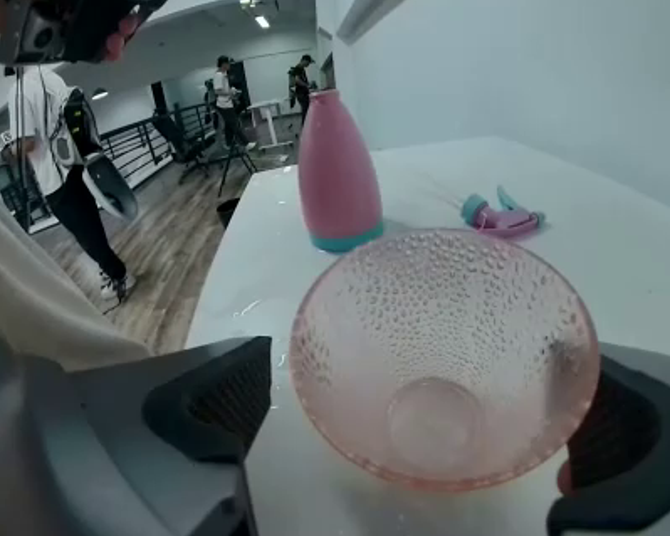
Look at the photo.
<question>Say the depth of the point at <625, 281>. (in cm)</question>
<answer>12.6 centimetres.</answer>
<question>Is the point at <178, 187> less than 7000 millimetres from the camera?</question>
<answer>Yes.</answer>
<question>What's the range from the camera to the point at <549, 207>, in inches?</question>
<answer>8.6 inches.</answer>
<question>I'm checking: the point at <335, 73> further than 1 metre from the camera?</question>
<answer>Yes.</answer>
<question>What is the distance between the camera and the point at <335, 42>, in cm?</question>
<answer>240.2 centimetres.</answer>
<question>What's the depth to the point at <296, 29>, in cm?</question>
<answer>430.7 centimetres.</answer>
